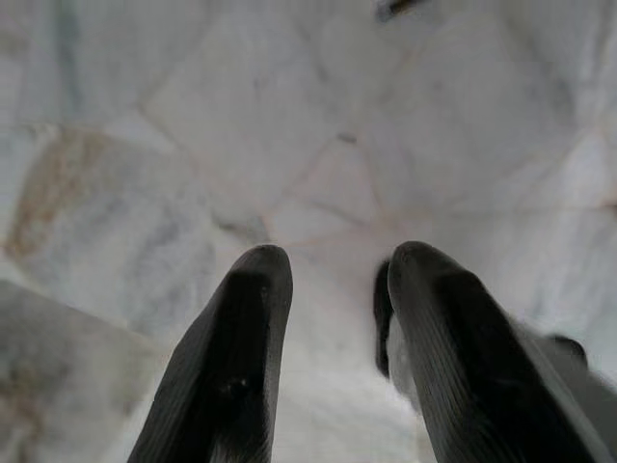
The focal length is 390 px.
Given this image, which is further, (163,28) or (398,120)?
(163,28)

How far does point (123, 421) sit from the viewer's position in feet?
2.501

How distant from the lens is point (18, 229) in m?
0.783

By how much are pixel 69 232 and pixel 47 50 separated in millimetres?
429

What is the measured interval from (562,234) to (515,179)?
12.0 centimetres

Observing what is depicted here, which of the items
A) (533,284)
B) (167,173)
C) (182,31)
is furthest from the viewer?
(182,31)

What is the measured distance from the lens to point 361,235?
26.87 inches

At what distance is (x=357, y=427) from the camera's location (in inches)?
26.12

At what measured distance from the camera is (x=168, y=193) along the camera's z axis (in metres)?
0.731

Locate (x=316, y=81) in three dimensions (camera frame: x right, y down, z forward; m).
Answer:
(0.010, -0.271, 0.713)

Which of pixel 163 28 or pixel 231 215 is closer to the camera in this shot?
pixel 231 215

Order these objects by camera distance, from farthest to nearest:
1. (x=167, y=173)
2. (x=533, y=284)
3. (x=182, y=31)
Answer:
(x=182, y=31)
(x=167, y=173)
(x=533, y=284)

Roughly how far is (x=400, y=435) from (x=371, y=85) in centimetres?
60.7

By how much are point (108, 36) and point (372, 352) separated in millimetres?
855

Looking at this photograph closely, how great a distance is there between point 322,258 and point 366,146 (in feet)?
0.700

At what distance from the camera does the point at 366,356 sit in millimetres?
668

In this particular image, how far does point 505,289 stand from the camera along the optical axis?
65.7cm

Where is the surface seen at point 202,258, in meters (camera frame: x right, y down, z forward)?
(-0.196, 0.049, 0.711)

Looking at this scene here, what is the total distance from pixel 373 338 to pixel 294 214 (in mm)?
252

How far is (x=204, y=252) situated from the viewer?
712mm

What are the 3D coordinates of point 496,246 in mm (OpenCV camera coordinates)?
(314, 26, 663)

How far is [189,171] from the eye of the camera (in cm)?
73.0
